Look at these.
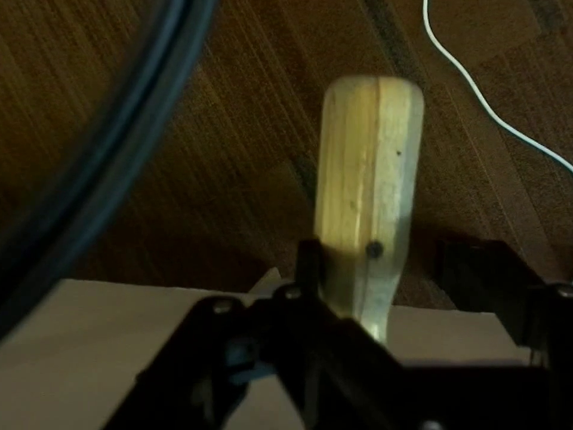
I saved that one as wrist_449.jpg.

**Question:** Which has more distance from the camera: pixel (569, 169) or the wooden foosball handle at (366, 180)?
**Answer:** pixel (569, 169)

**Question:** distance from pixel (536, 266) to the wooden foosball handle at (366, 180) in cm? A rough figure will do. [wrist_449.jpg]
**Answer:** 102 cm

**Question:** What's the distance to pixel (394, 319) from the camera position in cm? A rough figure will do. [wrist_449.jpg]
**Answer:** 40 cm

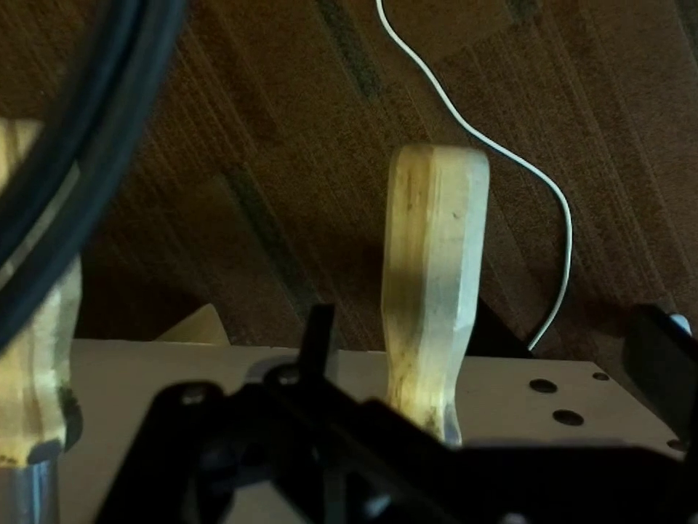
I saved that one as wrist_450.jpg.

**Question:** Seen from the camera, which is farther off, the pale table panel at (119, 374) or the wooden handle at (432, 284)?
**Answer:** the pale table panel

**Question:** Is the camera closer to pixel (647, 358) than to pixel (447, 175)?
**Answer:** yes

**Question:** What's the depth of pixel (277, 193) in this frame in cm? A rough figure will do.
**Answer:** 105 cm

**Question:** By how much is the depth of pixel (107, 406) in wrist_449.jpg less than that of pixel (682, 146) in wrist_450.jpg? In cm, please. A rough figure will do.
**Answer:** 78 cm

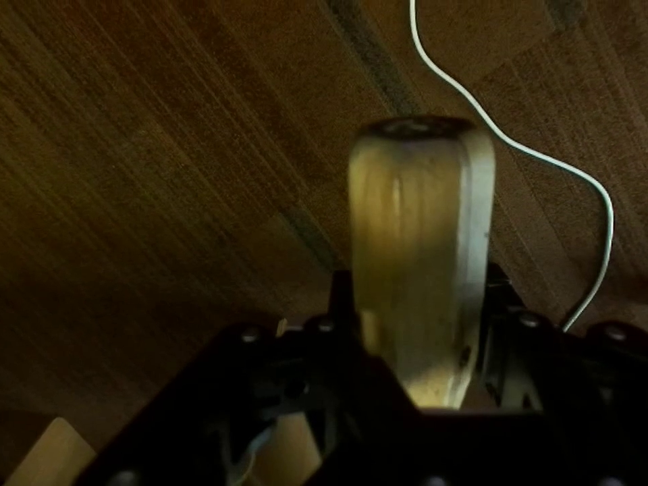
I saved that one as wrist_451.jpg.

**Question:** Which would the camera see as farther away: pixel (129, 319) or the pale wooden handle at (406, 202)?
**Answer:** pixel (129, 319)

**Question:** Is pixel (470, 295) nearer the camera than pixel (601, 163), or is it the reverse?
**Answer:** pixel (470, 295)

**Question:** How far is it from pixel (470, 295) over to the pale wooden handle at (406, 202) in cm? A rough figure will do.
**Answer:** 3 cm

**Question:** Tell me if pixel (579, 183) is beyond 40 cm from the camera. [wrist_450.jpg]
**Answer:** yes

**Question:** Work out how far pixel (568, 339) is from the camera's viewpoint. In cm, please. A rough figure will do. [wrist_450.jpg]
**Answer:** 111 cm

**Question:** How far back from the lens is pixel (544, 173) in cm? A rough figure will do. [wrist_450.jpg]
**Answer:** 105 cm

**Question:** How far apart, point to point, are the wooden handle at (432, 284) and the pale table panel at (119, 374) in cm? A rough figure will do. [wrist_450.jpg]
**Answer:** 32 cm

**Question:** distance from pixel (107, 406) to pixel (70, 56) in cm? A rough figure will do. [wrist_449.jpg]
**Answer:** 99 cm

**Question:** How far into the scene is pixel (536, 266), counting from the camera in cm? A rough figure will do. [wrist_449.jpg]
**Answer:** 99 cm

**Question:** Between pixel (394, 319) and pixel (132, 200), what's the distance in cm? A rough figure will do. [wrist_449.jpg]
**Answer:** 82 cm

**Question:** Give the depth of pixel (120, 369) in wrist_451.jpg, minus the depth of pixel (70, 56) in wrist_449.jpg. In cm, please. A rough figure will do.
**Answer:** 17 cm

